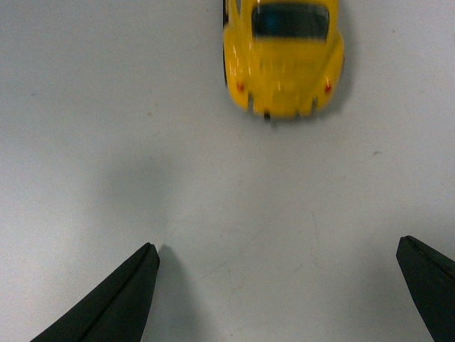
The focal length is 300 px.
Question: Along the line the hand is pointing, how far ahead of the fingertips does the small rounded beetle toy car at (283, 44) lie? [m] No need to be exact.
Answer: 0.04

Question: To line the hand up with the small rounded beetle toy car at (283, 44), how far left or right, and how far up or down? [m] No need to be exact. Positive means left and up.
Answer: [-0.01, 0.06]

